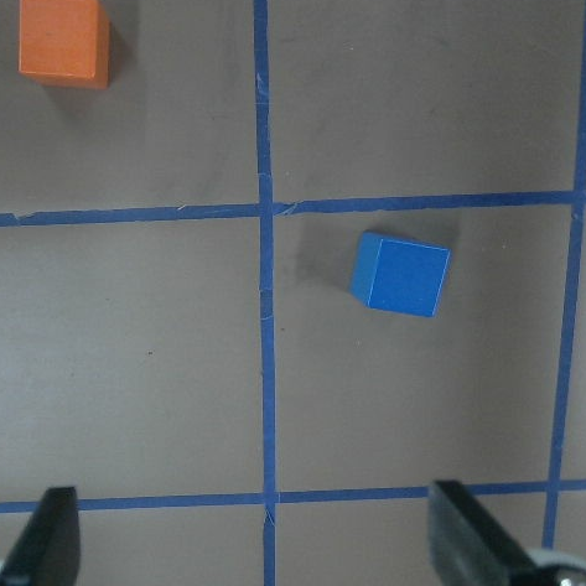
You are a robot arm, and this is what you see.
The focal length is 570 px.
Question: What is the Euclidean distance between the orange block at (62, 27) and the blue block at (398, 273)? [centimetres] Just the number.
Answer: 27.3

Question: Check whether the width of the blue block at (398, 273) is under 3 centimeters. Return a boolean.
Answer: false

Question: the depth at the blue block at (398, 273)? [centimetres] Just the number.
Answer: 39.3

